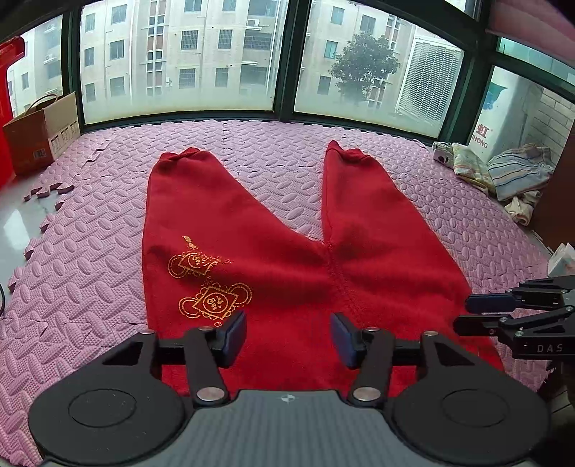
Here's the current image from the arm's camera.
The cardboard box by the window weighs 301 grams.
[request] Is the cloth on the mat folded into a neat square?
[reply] No
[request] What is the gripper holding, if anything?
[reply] Nothing is held between its fingers
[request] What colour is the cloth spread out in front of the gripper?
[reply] Red
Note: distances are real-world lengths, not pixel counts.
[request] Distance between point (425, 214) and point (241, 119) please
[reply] 20.4 inches
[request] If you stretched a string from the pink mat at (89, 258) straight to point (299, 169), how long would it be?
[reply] 13.7 inches
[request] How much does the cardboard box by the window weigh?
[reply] The cardboard box by the window weighs 301 grams.
